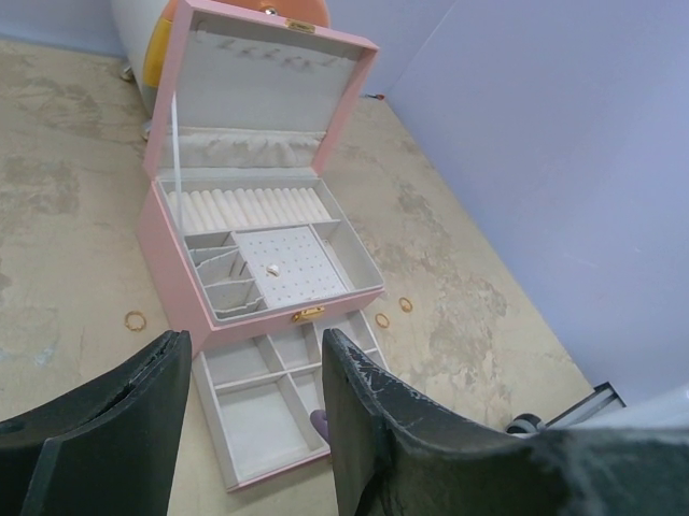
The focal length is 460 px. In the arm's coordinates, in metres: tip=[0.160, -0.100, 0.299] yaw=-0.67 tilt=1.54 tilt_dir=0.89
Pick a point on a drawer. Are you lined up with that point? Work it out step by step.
Drawer: pixel (257, 375)
Going straight down, the gripper lands: below the picture
Error right in the picture ≈ 0.119 m
Error up in the picture ≈ 0.143 m
Picture right, in the arm's axes = (cos(yaw), sin(yaw)) = (cos(-0.67), sin(-0.67)) = (0.784, -0.621)
Picture up, in the arm's axes = (-sin(yaw), cos(yaw)) = (0.621, 0.784)
Move = error right × picture right + error up × picture up = 0.119 × (0.784, -0.621) + 0.143 × (0.621, 0.784) = (0.182, 0.038) m
New position = tip + move = (0.160, -0.100) + (0.182, 0.038) = (0.342, -0.062) m
Distance to move = √(0.182² + 0.038²) = 0.186 m
Lined up (within 0.02 m)? 0.186 ≥ 0.02, so no
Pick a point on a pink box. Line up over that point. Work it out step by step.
Pink box: pixel (257, 258)
Going straight down, the gripper lands: below the picture
Error right in the picture ≈ 0.086 m
Error up in the picture ≈ 0.235 m
Picture right, in the arm's axes = (cos(yaw), sin(yaw)) = (cos(-0.67), sin(-0.67)) = (0.784, -0.621)
Picture up, in the arm's axes = (-sin(yaw), cos(yaw)) = (0.621, 0.784)
Move = error right × picture right + error up × picture up = 0.086 × (0.784, -0.621) + 0.235 × (0.621, 0.784) = (0.213, 0.131) m
New position = tip + move = (0.160, -0.100) + (0.213, 0.131) = (0.373, 0.031) m
Distance to move = √(0.213² + 0.131²) = 0.250 m
Already lined up (within 0.02 m)? 0.250 ≥ 0.02, so no
